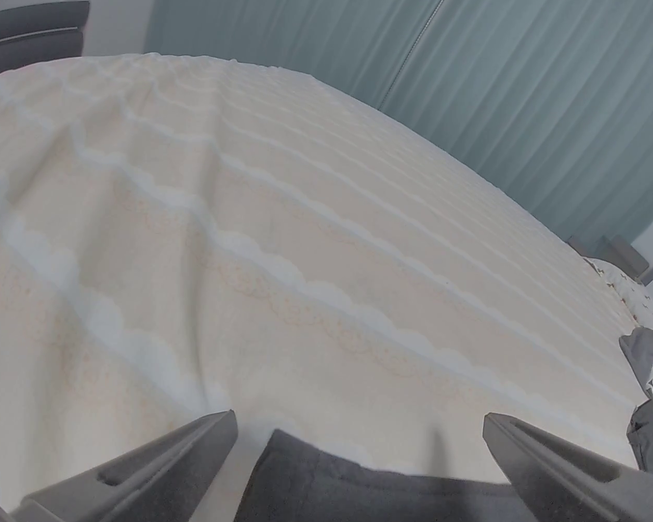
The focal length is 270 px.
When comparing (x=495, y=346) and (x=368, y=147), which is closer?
(x=495, y=346)

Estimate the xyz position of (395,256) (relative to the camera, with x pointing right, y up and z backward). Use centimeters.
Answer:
(5.2, 0.4, -20.0)

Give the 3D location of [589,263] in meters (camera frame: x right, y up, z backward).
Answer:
(1.240, 0.022, -0.925)

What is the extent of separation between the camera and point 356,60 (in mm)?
1187

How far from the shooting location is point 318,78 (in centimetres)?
129.5

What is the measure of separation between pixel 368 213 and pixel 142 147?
19.0cm

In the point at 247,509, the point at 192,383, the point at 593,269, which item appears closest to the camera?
the point at 247,509

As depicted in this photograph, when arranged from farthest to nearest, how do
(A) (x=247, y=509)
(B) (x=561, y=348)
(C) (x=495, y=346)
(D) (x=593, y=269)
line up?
(D) (x=593, y=269) > (B) (x=561, y=348) > (C) (x=495, y=346) > (A) (x=247, y=509)

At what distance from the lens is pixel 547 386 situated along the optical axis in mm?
159

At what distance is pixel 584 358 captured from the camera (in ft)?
0.74

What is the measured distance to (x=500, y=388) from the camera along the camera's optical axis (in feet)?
0.46

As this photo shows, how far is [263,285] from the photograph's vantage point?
0.429 ft

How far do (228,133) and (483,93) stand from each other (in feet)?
4.46

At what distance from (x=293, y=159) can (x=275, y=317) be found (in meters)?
0.19

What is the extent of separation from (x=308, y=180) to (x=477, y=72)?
1352 millimetres

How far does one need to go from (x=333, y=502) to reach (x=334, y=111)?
0.62m

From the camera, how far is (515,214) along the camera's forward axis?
66.0cm

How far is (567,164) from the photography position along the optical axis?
104.9 centimetres

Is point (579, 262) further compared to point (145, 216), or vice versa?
point (579, 262)

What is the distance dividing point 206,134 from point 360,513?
0.930 ft

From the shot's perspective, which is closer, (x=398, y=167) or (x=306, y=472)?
(x=306, y=472)

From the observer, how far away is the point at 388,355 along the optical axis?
0.13 meters

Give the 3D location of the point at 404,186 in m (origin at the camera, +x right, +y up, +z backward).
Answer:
(0.101, 0.101, -0.343)
